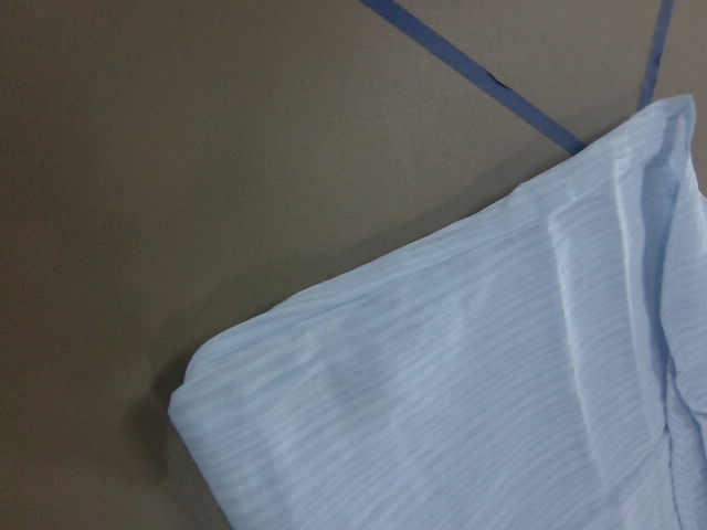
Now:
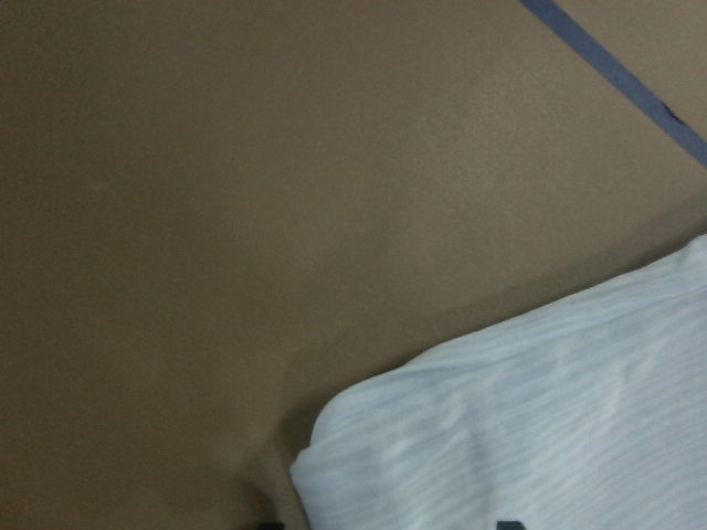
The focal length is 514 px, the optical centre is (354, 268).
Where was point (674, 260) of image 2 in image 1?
[499, 205]
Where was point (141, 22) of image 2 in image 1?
out of view
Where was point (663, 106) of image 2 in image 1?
[487, 74]
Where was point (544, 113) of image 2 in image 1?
[376, 88]
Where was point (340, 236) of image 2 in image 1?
[196, 209]
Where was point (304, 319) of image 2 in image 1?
[169, 283]
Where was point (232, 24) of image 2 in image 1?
[74, 31]
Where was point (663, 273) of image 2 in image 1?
[493, 217]
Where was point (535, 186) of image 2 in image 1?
[374, 152]
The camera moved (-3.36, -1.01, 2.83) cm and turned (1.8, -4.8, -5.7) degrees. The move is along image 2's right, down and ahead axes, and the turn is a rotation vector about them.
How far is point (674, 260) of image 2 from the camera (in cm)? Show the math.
Same point in image 1: (499, 205)
Lens distortion: small
Corrected for the turn = (499, 205) rotated by (-1.8, 4.8, 5.7) degrees = (551, 237)
Shift in x = 551 - 674 = -123 px
Pixels from centre = 551 - 354 = 197 px
Depth = (focal length · move right - pixels from centre · move ahead) / shift = (514 · (-3.36) - 197 · 2.83) / (-123) = (-1727.04 - 557.51) / (-123) = -2284.55 / (-123) = 18.6 cm
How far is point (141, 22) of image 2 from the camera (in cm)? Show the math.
Same point in image 1: out of view, so can't triangulate
Depth by eye ≈ 13.7 cm
